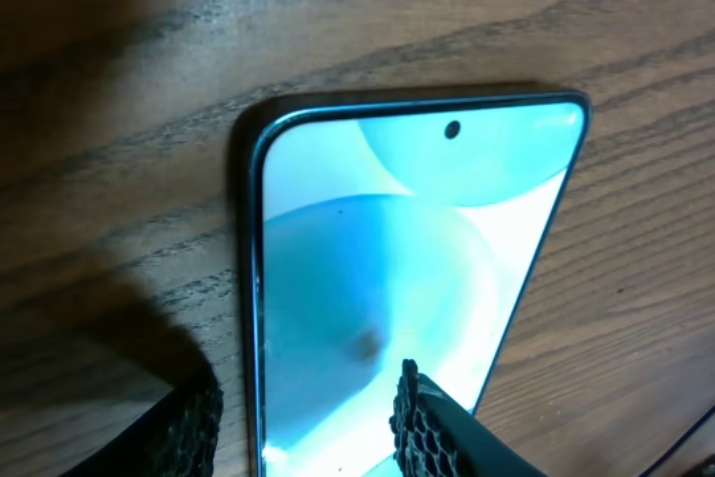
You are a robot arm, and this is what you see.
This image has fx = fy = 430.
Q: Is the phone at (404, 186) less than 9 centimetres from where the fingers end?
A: yes
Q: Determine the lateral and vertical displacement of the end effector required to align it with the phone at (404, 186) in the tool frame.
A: 1.8 centimetres right; 4.6 centimetres up
